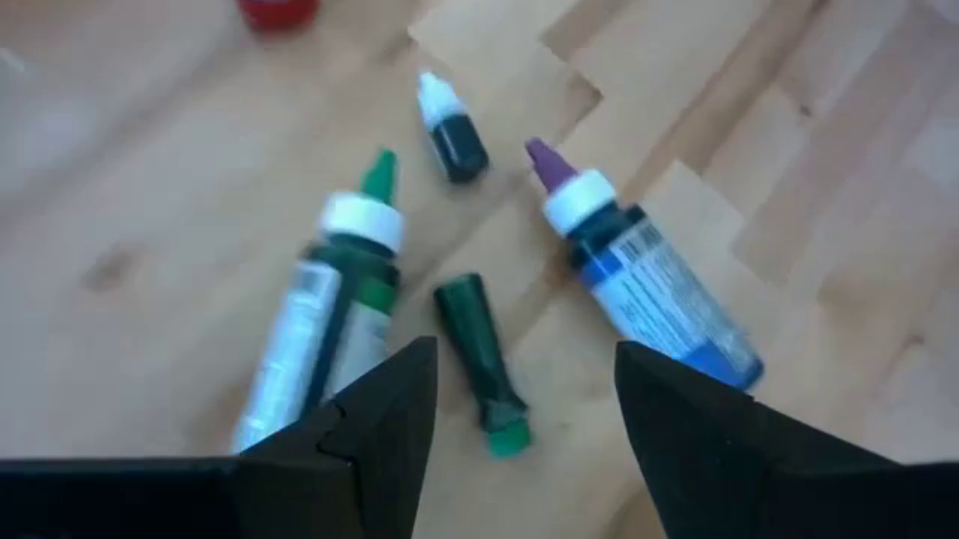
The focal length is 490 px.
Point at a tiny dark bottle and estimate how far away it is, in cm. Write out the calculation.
Position in the image: (465, 157)
Opposite edges: (430, 134), (468, 117)
Apparent size = sqrt((468 - 430)^2 + (134 - 117)^2) = 42 px
True size: about 1.7 cm
Depth = focal length * true size / apparent size = 490 * 1.7 / 42 = 19.8 cm
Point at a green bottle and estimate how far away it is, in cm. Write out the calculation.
Position in the image: (327, 342)
Opposite edges: (288, 292), (387, 327)
Apparent size = sqrt((387 - 288)^2 + (327 - 292)^2) = 105 px
True size: about 3.3 cm
Depth = focal length * true size / apparent size = 490 * 3.3 / 105 = 15.4 cm
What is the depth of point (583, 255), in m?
0.18
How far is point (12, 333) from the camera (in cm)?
16.3
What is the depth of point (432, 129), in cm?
19.3
